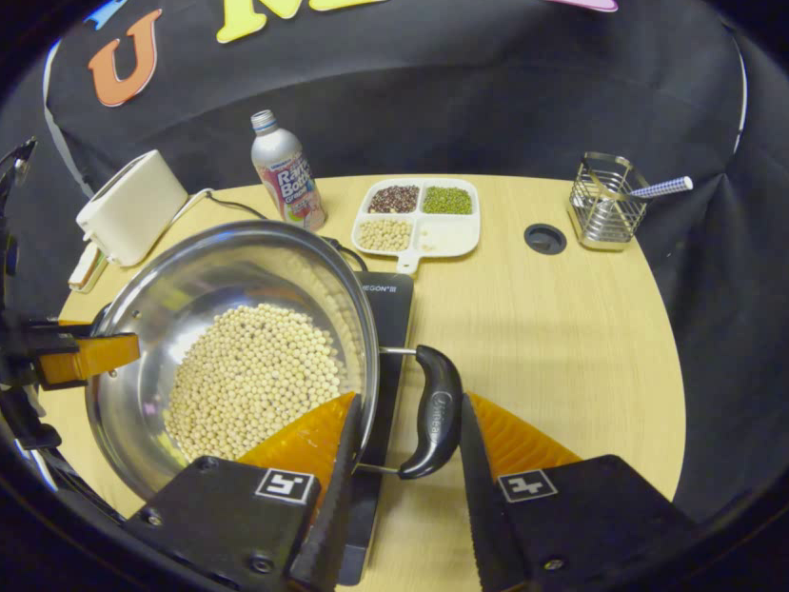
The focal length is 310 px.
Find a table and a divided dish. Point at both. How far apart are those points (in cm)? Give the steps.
Table: pixel (544, 239), depth ≈ 33.1 cm
Divided dish: pixel (420, 216), depth ≈ 36.9 cm
Offset in the image plane ≈ 15.0 cm
Depth offset = 36.9 − 33.1 = 3.8 cm
Straight-line distance = √(offset in the image plane² + depth offset²) = √(15.0² + 3.8²) = 15.5 cm
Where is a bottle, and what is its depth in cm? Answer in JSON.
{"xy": [285, 172], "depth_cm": 32.2}
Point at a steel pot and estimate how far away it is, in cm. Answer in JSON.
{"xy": [212, 264], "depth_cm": 22.4}
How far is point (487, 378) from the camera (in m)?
0.243
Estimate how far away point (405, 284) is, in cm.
26.6
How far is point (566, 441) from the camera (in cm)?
19.2
